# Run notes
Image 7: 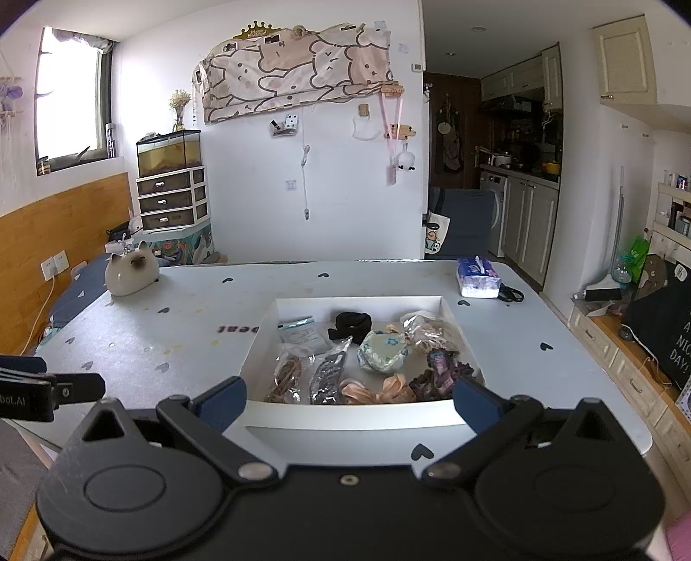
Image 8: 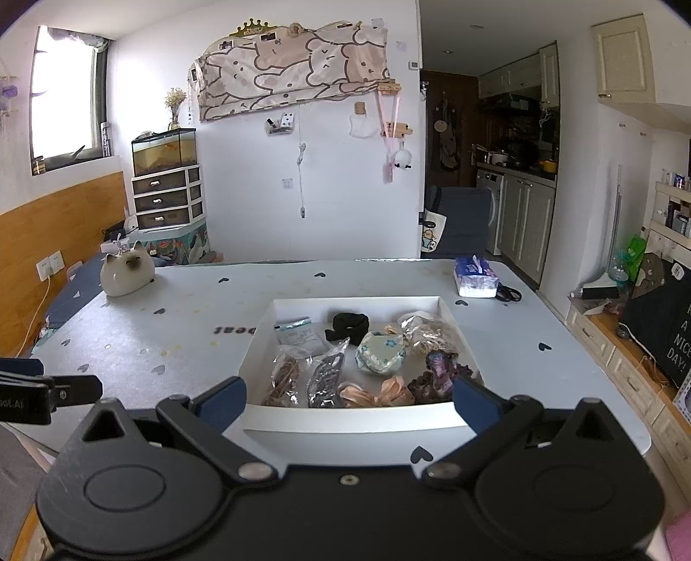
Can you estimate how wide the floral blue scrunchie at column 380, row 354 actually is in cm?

7.0

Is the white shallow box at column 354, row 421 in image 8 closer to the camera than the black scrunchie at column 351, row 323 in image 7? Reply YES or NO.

YES

